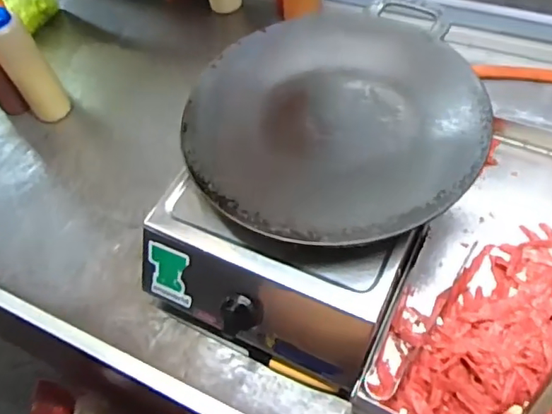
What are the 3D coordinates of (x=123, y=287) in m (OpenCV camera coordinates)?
(-0.202, 0.106, 0.674)

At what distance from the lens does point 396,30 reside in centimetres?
65.2

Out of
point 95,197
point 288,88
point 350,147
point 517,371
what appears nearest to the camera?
point 517,371

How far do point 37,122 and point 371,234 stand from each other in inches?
24.60

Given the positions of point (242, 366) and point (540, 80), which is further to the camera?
point (540, 80)

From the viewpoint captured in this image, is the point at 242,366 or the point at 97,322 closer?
the point at 242,366

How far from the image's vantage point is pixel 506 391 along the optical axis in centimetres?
49.1

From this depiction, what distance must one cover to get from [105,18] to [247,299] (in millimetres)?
798

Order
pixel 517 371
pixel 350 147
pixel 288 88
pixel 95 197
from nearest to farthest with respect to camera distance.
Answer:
pixel 517 371 → pixel 350 147 → pixel 288 88 → pixel 95 197

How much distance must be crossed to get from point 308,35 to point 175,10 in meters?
0.427

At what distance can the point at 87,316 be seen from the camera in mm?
672

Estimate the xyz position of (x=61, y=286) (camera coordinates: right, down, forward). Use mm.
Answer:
(-290, 107, 685)

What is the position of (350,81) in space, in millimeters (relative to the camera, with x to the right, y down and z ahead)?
(89, -151, 623)

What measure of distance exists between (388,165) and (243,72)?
0.717 ft

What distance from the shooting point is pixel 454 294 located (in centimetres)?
56.4

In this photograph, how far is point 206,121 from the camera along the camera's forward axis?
1.938 feet

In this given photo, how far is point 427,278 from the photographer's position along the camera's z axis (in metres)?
0.590

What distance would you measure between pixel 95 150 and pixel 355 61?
43.4 cm

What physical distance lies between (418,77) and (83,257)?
0.494 meters

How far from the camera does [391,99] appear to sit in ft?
1.951

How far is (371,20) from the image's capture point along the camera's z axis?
67.3cm

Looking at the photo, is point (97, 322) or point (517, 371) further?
point (97, 322)

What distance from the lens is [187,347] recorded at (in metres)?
0.611
